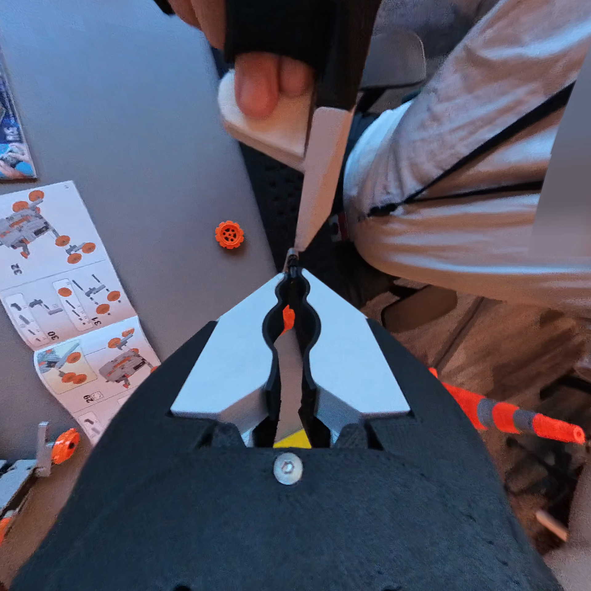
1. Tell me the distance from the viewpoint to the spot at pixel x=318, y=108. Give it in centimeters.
Depth: 9.7 centimeters.
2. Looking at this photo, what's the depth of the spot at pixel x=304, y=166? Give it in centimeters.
I'd say 11.4 centimeters.
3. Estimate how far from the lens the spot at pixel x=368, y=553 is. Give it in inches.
1.6 inches, roughly.
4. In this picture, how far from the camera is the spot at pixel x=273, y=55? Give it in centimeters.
Close to 9.7 centimeters.
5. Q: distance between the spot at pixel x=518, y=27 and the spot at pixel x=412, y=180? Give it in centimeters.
I get 15.7 centimeters.
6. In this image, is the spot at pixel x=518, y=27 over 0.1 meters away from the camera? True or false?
True
